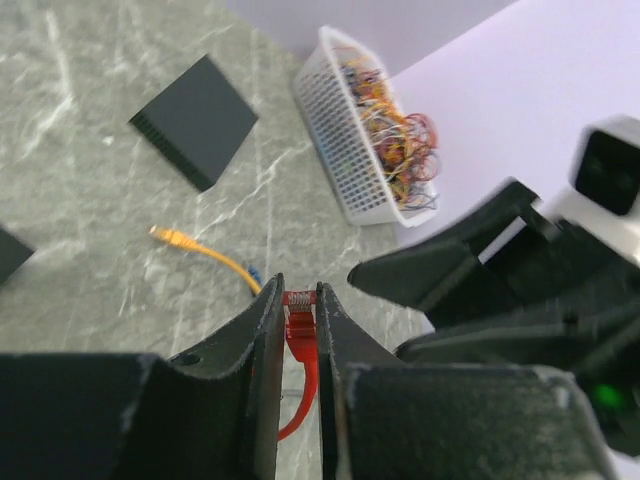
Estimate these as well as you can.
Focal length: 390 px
What distance is the spot at (306, 240) from the camera at, in inches?
Answer:
About 22.1 inches
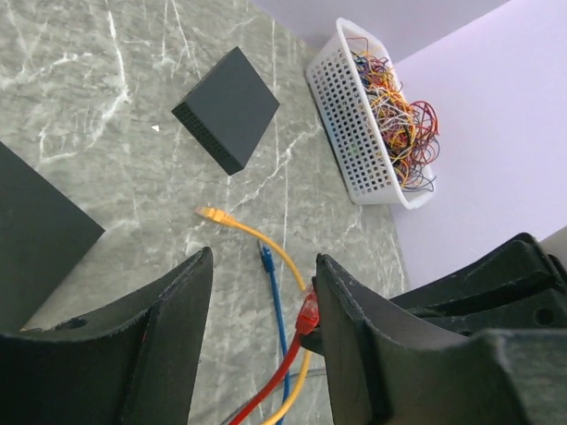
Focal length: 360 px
What distance is the spot at (89, 412) from the camera at, in inches?
Answer:
About 2.3 inches
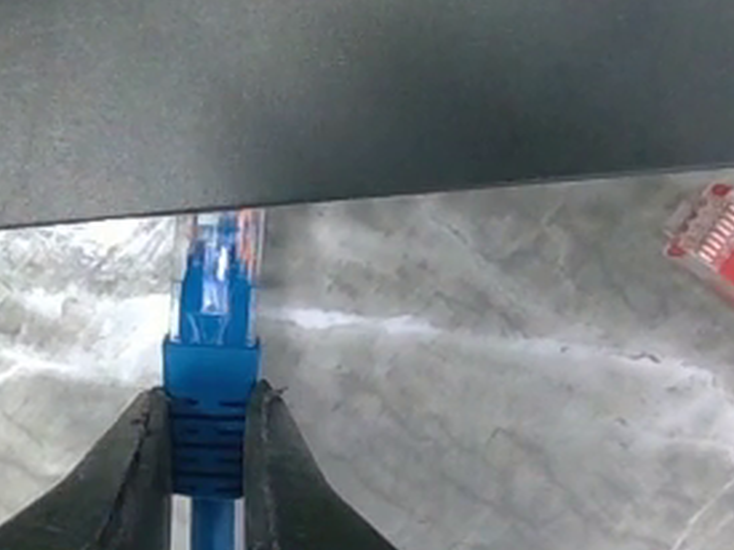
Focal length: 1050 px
What distance is the spot at (633, 190) from the camera at, in inches?
Answer:
About 6.0 inches
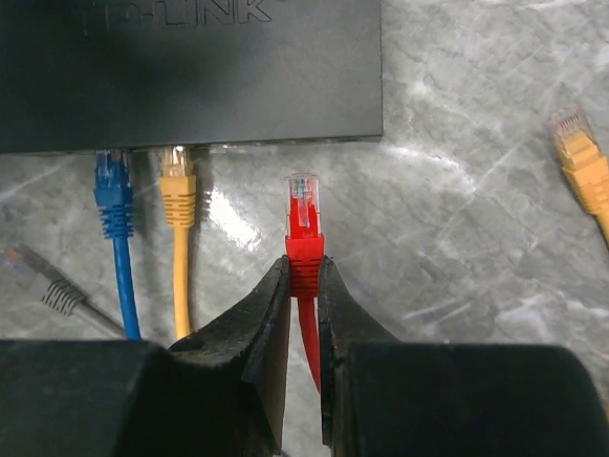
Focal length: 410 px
What distance is the spot at (153, 183) from the camera at, in inches?
Answer:
About 7.5 inches
